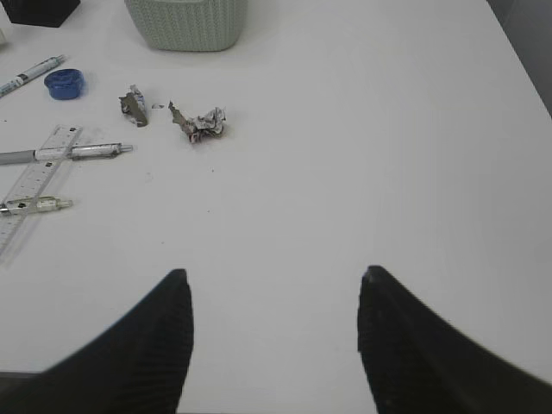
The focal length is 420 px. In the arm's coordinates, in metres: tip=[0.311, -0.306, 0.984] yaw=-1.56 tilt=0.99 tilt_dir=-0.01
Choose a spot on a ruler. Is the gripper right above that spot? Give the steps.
Ruler: pixel (29, 185)
Spot straight below the gripper: (260, 390)
Gap right in the image ≈ -0.221 m
Gap up in the image ≈ 0.182 m
Image right, in the arm's axes = (cos(yaw), sin(yaw)) = (cos(-1.56), sin(-1.56)) = (0.011, -1.000)
Image up, in the arm's axes = (-sin(yaw), cos(yaw)) = (1.000, 0.011)
Move = gap right × image right + gap up × image up = -0.221 × (0.011, -1.000) + 0.182 × (1.000, 0.011) = (0.180, 0.223) m
Target = tip + move = (0.311, -0.306) + (0.180, 0.223) = (0.491, -0.083) m
Length of the move = √(0.180² + 0.223²) = 0.287 m
Lined up (within 0.02 m)? 0.287 ≥ 0.02, so no
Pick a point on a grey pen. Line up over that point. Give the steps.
Grey pen: pixel (104, 150)
Spot straight below the gripper: (260, 390)
Gap right in the image ≈ -0.162 m
Gap up in the image ≈ 0.231 m
Image right, in the arm's axes = (cos(yaw), sin(yaw)) = (cos(-1.56), sin(-1.56)) = (0.011, -1.000)
Image up, in the arm's axes = (-sin(yaw), cos(yaw)) = (1.000, 0.011)
Move = gap right × image right + gap up × image up = -0.162 × (0.011, -1.000) + 0.231 × (1.000, 0.011) = (0.229, 0.165) m
Target = tip + move = (0.311, -0.306) + (0.229, 0.165) = (0.540, -0.141) m
Length of the move = √(0.229² + 0.165²) = 0.282 m
Lined up before the move (within 0.02 m)? 0.282 ≥ 0.02, so no
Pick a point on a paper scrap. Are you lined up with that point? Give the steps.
Paper scrap: pixel (210, 125)
Spot straight below the gripper: (260, 390)
Gap right in the image ≈ -0.056 m
Gap up in the image ≈ 0.265 m
Image right, in the arm's axes = (cos(yaw), sin(yaw)) = (cos(-1.56), sin(-1.56)) = (0.011, -1.000)
Image up, in the arm's axes = (-sin(yaw), cos(yaw)) = (1.000, 0.011)
Move = gap right × image right + gap up × image up = -0.056 × (0.011, -1.000) + 0.265 × (1.000, 0.011) = (0.264, 0.059) m
Target = tip + move = (0.311, -0.306) + (0.264, 0.059) = (0.575, -0.247) m
Length of the move = √(0.264² + 0.059²) = 0.271 m
Lined up (within 0.02 m)? 0.271 ≥ 0.02, so no
